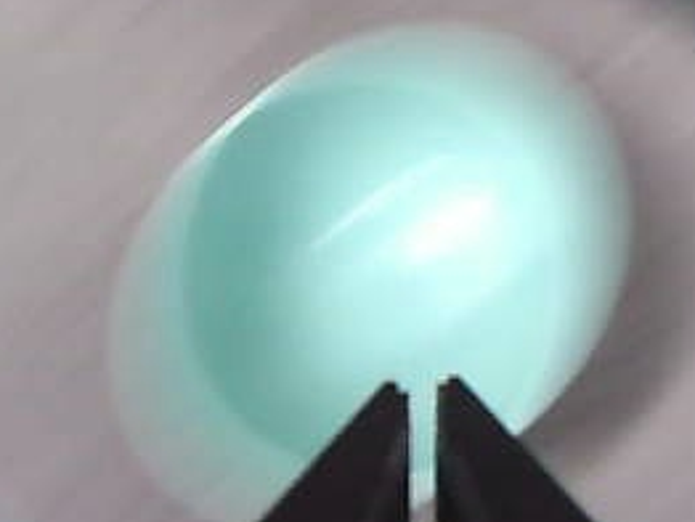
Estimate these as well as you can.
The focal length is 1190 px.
Relative to the camera, the teal bowl at pixel (375, 266) sits at a depth of 37.2 centimetres.
The z-distance from the camera to the point at (226, 27) is 41.4 centimetres.
The direct distance between the point at (460, 359) and the teal bowl at pixel (375, 266) works out to 4.1 centimetres.
The picture puts the point at (555, 393) at a depth of 34.5 centimetres.
Measured from the camera, the point at (473, 231) is 36.6 centimetres away.
distance from the point at (226, 27) to the point at (675, 507) is roughly 21.5 centimetres
